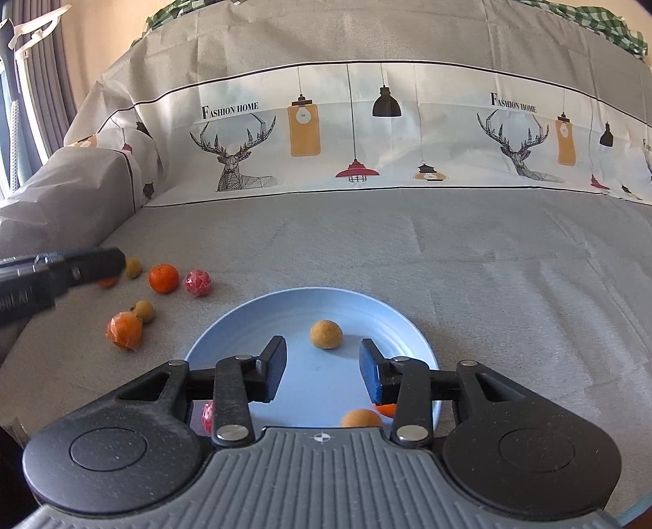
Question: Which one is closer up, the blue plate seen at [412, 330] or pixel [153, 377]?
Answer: pixel [153, 377]

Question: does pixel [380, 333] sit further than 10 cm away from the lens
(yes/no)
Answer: Yes

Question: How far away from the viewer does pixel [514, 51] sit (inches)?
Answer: 17.1

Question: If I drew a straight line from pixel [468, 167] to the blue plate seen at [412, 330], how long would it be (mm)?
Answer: 444

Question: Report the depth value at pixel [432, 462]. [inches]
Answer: 1.8

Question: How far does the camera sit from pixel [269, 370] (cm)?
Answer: 10.2

